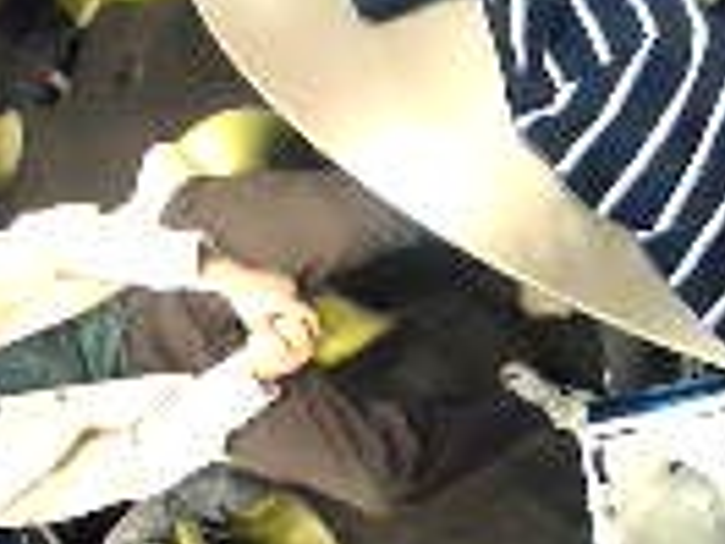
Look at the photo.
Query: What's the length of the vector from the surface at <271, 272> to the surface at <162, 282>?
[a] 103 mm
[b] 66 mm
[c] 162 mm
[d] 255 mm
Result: [c]
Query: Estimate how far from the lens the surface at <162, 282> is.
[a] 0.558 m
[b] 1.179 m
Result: [a]
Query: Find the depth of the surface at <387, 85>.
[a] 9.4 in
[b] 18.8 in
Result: [a]
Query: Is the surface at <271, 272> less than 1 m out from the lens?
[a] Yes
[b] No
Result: [a]
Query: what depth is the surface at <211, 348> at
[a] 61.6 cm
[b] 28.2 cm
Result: [a]
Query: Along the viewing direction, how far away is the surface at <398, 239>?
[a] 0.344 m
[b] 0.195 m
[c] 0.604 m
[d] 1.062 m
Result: [c]
